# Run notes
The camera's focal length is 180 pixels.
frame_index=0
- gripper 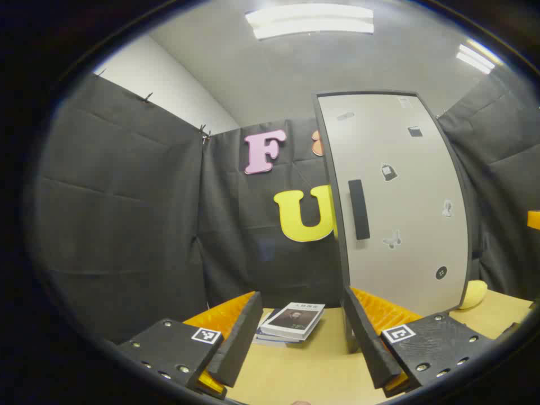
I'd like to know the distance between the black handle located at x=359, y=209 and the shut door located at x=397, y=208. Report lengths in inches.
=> 4.4 inches
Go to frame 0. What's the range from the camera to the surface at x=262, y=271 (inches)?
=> 39.8 inches
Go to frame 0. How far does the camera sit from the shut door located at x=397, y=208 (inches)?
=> 15.1 inches
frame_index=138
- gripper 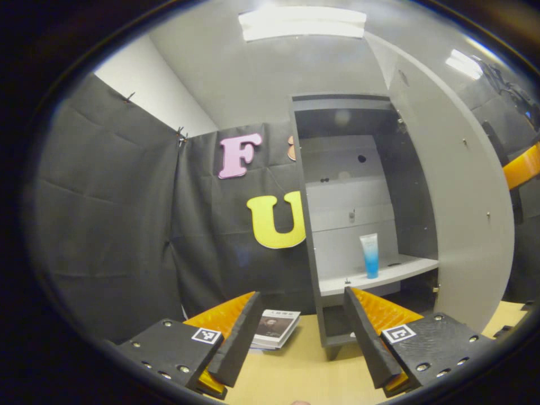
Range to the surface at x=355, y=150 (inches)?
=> 29.8 inches
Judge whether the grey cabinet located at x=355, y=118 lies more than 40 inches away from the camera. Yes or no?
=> No
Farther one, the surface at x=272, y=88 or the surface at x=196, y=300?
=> The surface at x=272, y=88
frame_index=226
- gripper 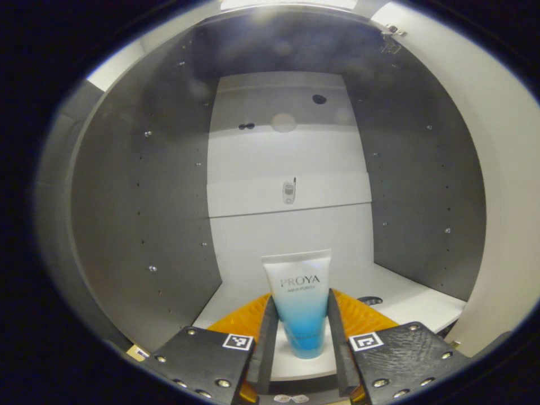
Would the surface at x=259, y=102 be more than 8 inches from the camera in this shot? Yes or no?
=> Yes
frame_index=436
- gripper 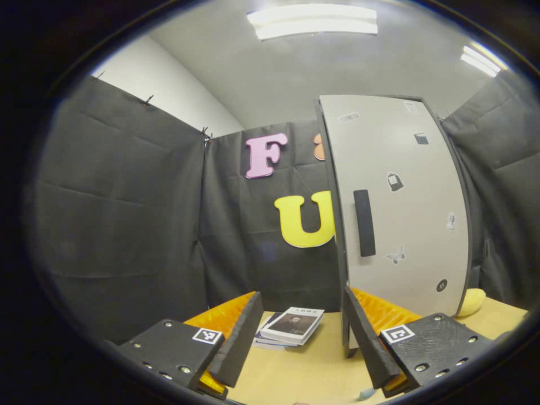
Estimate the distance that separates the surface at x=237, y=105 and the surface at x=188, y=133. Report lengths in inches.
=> 59.5 inches
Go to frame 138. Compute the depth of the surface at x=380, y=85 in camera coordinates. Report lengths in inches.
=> 62.9 inches
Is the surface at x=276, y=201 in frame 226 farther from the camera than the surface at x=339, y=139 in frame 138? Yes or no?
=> No
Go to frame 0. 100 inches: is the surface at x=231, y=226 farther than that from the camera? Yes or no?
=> No
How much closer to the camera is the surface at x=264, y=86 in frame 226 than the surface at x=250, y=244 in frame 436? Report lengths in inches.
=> 26.1 inches
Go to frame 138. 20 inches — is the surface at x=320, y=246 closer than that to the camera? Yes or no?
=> No
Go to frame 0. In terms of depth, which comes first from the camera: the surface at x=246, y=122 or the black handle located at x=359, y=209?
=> The black handle located at x=359, y=209
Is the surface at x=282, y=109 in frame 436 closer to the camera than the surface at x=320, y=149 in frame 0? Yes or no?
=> No
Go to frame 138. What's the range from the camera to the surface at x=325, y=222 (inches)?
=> 27.8 inches
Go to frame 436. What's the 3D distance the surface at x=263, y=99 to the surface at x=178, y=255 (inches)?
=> 94.8 inches
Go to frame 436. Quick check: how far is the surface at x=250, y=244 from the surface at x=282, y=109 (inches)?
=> 91.8 inches
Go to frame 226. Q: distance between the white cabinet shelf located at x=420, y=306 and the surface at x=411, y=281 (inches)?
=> 3.6 inches
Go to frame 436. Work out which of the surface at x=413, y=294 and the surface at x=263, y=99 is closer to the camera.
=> The surface at x=413, y=294
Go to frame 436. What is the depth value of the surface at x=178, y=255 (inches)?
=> 36.8 inches
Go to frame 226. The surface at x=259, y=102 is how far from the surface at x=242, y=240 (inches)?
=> 15.4 inches
